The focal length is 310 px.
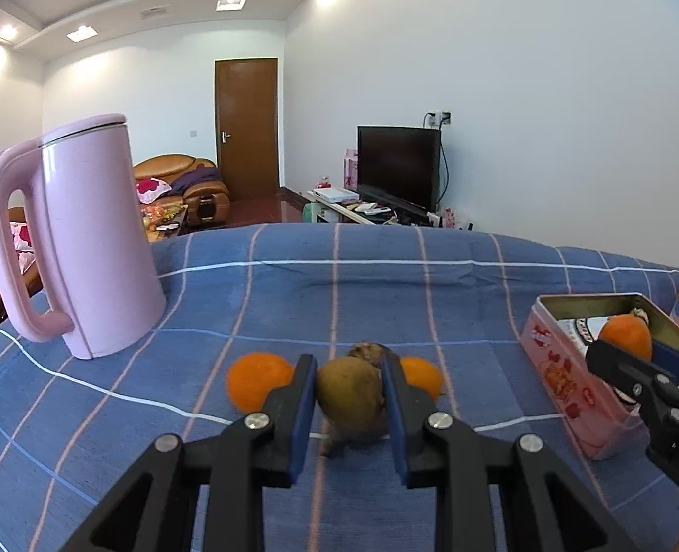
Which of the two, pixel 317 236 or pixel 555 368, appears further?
pixel 317 236

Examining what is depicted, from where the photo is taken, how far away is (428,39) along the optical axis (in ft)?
4.38

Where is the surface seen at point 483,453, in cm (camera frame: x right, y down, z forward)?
(3.7, 4.5, 6.2)

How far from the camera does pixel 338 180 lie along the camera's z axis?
2.71 meters

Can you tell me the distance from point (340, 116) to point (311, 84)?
0.86 metres

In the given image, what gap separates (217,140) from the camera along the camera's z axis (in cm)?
356.5

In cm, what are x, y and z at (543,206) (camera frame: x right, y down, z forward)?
(86.6, -30.8, 105.4)

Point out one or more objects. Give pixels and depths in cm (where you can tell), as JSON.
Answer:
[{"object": "box", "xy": [562, 374], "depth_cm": 17.8}, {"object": "greenish-brown fruit", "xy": [350, 390], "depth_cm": 10.1}, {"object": "tall pink kettle", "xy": [79, 241]}]

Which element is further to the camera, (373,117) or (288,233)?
(373,117)

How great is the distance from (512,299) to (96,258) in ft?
1.32

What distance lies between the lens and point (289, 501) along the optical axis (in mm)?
129

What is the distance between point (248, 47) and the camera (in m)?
3.16

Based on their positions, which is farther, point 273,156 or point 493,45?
point 273,156

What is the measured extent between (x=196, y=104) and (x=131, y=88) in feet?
3.28

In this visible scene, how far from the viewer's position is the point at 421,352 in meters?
0.24

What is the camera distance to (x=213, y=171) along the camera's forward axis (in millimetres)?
3164

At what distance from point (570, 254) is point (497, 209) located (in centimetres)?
113.1

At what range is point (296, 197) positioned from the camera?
3.73 m
